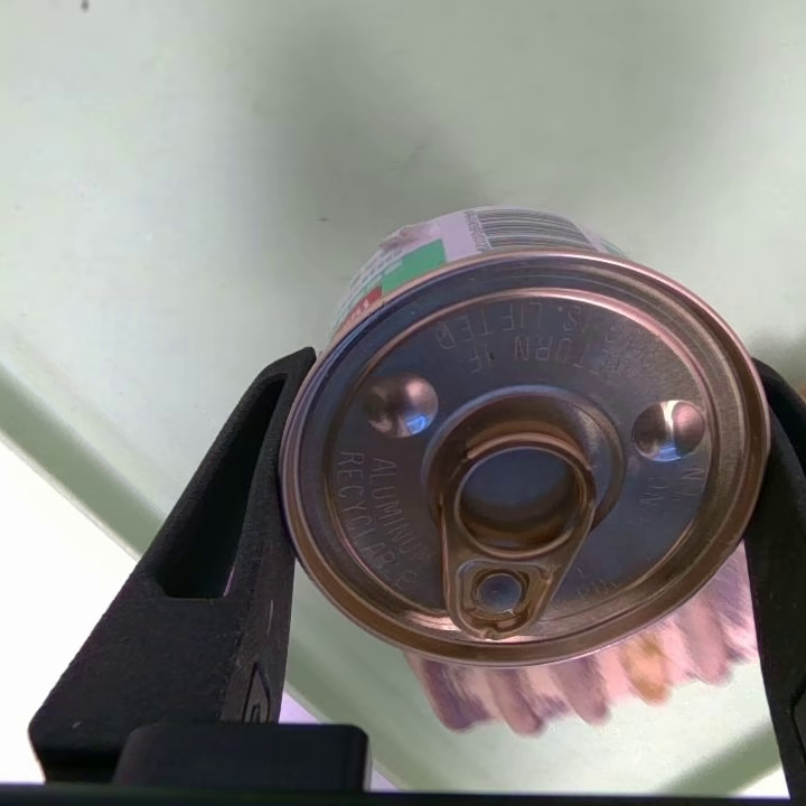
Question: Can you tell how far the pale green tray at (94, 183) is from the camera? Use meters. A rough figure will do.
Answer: Roughly 0.17 m.

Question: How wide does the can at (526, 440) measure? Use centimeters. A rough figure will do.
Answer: Roughly 6 cm.

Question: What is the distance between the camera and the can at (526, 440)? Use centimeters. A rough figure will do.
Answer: Roughly 9 cm.

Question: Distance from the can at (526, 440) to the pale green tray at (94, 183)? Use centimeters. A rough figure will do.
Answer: Roughly 14 cm.

